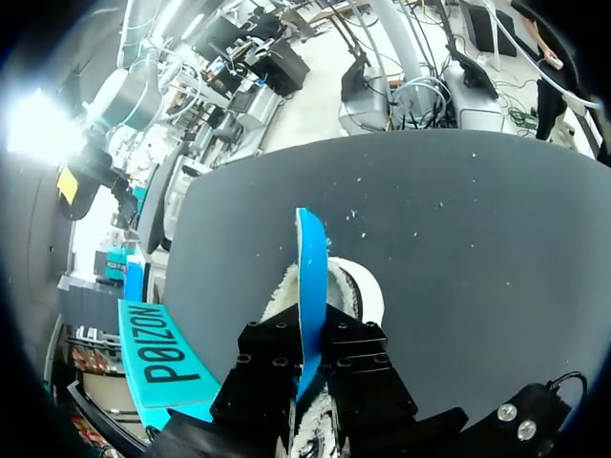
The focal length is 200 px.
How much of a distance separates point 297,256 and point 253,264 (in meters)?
0.075

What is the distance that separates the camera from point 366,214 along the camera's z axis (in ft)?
0.614

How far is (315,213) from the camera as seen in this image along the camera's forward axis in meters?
0.222

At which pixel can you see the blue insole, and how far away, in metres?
[307,267], 0.080 metres

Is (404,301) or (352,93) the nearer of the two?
(404,301)

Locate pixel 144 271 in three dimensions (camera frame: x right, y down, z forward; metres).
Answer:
(-1.019, 0.223, 0.905)

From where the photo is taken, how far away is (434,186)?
15.4 cm

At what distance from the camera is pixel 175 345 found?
0.993 ft

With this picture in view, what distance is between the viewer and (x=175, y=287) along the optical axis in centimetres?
42.4

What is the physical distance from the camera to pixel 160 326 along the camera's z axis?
34.6 cm

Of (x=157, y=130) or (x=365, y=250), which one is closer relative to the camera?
(x=365, y=250)

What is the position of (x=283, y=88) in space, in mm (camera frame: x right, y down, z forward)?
(-289, -1495, 1644)

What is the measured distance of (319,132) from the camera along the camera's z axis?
1.312m

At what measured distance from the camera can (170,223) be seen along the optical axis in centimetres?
228.2

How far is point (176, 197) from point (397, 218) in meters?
3.285

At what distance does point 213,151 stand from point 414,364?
299.5 cm

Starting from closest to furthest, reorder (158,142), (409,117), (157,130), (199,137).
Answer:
1. (409,117)
2. (199,137)
3. (157,130)
4. (158,142)

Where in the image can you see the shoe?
[361, 291]

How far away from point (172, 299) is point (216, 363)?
0.268 m
